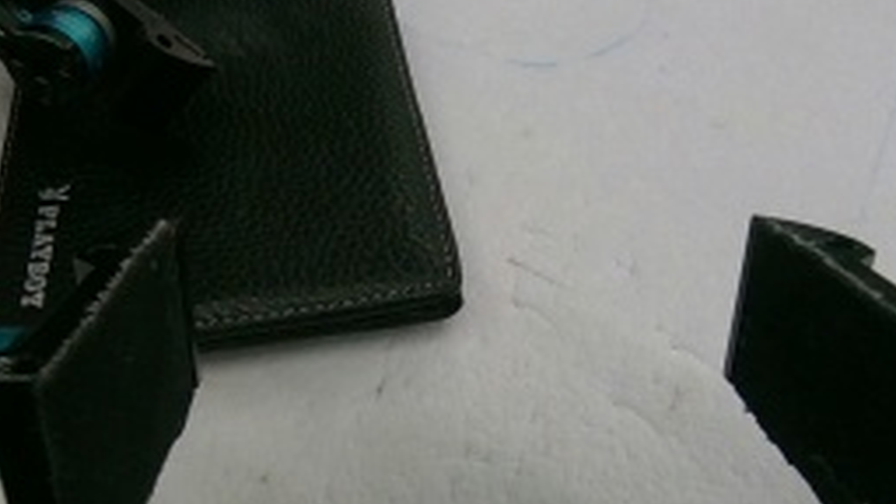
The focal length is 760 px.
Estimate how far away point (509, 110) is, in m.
0.196
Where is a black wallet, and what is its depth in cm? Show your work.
Pixel: (292, 176)
Edge pixels: (3, 180), (429, 153)
Apparent span = √((429 − 3)² + (180 − 153)²) = 427 px
Actual span ≈ 9.3 cm
Distance from the camera = focal length × actual span / apparent span = 760 × 9.3 / 427 = 16.6 cm
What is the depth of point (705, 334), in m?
0.155
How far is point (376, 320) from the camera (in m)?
0.150
